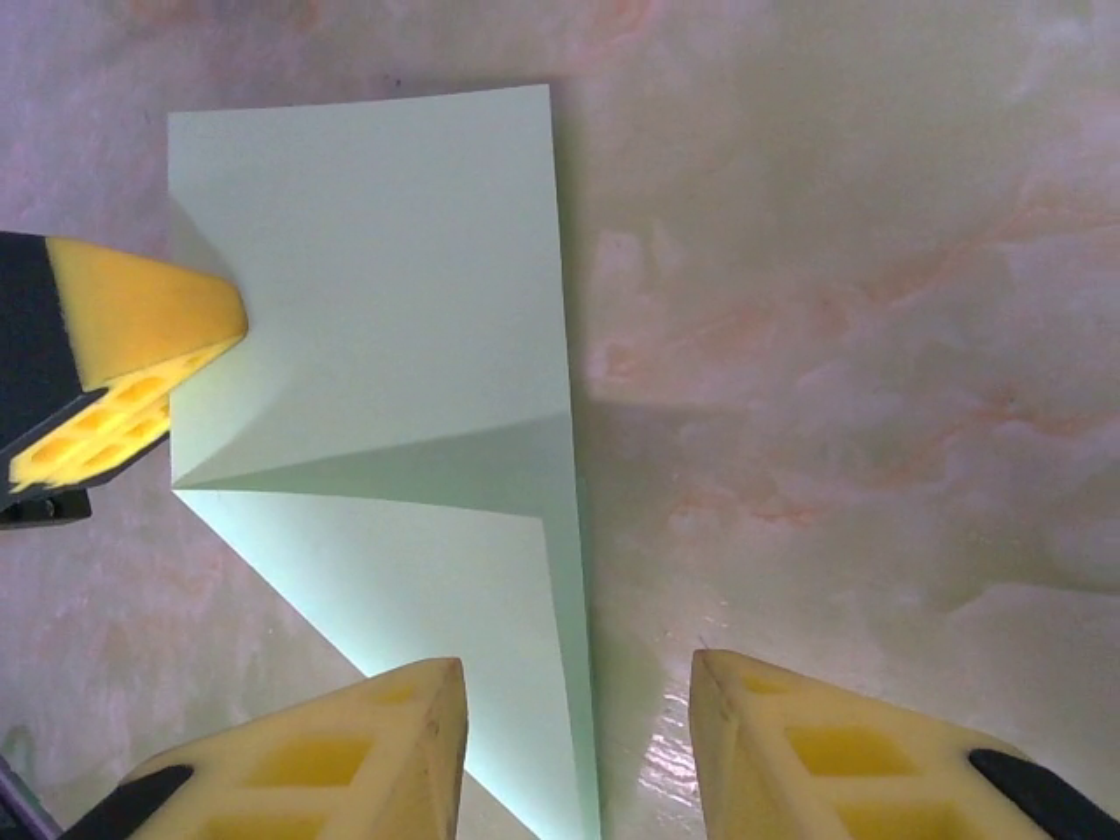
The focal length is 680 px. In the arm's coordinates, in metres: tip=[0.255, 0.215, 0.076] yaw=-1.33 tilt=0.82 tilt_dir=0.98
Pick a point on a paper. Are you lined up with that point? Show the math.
Paper: at (375, 447)
Where the gripper would land if it went straight down: (754, 621)
Error right in the image ~ -0.079 m
Error up in the image ~ 0.041 m
Image right, in the arm's axes = (cos(yaw), sin(yaw)) = (cos(-1.33), sin(-1.33)) = (0.238, -0.971)
Image up, in the arm's axes = (-sin(yaw), cos(yaw)) = (0.971, 0.238)
Move = error right * image right + error up * image up = -0.079 * (0.238, -0.971) + 0.041 * (0.971, 0.238) = (0.021, 0.086) m
Target = tip + move = (0.255, 0.215) + (0.021, 0.086) = (0.276, 0.301) m
Length of the move = sqrt(0.021**2 + 0.086**2) = 0.089 m
Lined up (within 0.02 m)? 0.089 >= 0.02, so no
